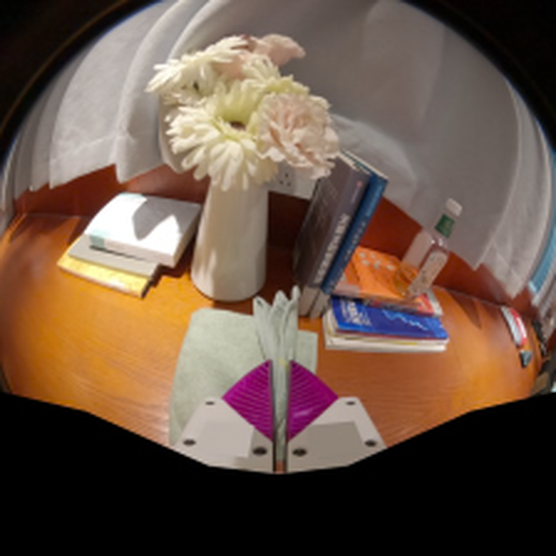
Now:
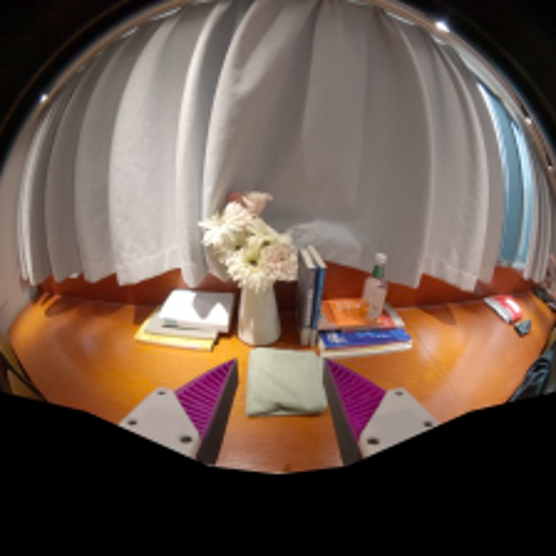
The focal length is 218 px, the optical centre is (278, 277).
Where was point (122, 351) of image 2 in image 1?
[43, 283]
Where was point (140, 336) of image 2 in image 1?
[63, 261]
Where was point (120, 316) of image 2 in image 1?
[60, 232]
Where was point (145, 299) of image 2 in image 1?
[89, 207]
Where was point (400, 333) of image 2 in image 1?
[437, 326]
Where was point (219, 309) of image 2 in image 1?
[170, 225]
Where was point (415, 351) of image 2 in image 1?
[447, 356]
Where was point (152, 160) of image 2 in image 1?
out of view
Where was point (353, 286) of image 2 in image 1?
[387, 236]
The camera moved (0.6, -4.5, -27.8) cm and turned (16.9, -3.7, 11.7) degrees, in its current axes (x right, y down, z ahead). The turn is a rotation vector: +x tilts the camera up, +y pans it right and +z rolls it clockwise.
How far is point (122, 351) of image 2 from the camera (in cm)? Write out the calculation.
Match in image 1: (43, 283)
Lens distortion: too large to triangulate
Depth ≈ 51.3 cm
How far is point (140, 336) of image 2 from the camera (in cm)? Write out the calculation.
Match in image 1: (63, 261)
Lens distortion: too large to triangulate
Depth ≈ 56.8 cm
